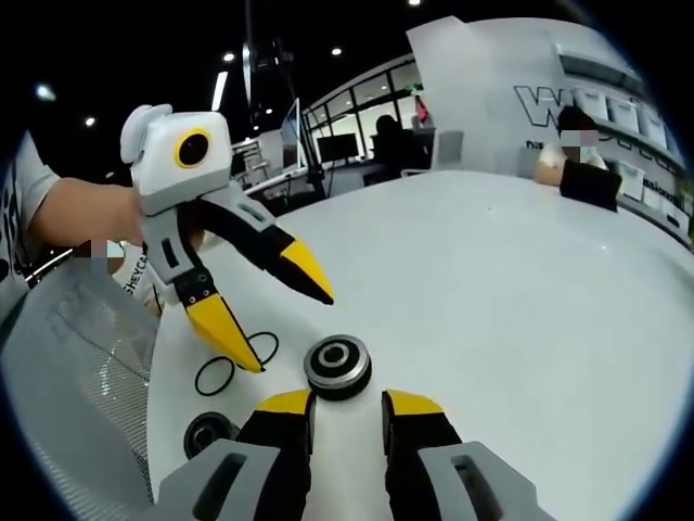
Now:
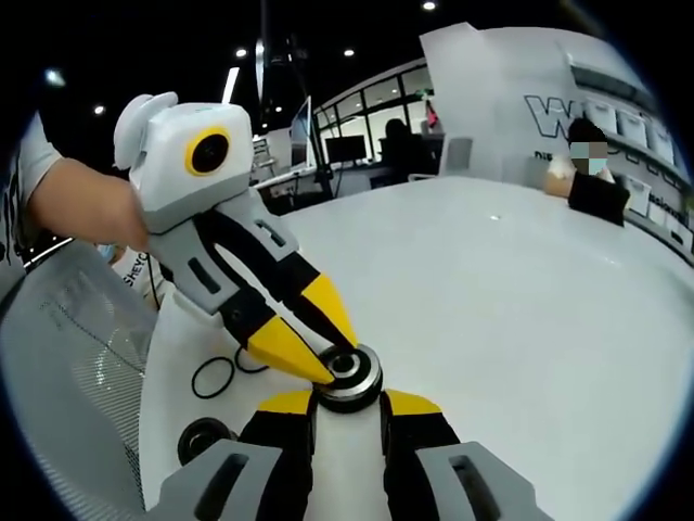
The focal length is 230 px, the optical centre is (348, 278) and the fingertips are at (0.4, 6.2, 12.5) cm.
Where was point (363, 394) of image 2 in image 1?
[353, 381]
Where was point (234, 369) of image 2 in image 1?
[234, 367]
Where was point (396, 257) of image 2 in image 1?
[387, 252]
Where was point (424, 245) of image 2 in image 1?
[415, 240]
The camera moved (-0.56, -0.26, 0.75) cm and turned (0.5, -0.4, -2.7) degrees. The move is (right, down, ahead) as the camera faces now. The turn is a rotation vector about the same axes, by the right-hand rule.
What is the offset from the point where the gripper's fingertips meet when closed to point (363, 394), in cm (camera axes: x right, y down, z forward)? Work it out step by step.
In image 1: (353, 381)
Lens distortion: too large to triangulate
Depth ≈ 11.3 cm
Right of the camera ≈ 0.8 cm
Down from the camera ≈ 6.3 cm
Offset = (right, down, depth) − fingertips = (0.8, 6.3, 11.3) − (0.4, 6.2, 12.5) = (0.4, 0.1, -1.2) cm
Would the fingertips close on that exact spot? yes
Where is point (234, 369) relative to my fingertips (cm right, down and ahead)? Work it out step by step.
In image 1: (234, 367)
Lens distortion: too large to triangulate
Depth ≈ 15.5 cm
Right of the camera ≈ -9.0 cm
Down from the camera ≈ 7.2 cm
Offset = (right, down, depth) − fingertips = (-9.0, 7.2, 15.5) − (0.4, 6.2, 12.5) = (-9.4, 1.0, 3.0) cm
Would the fingertips close on that exact spot? no
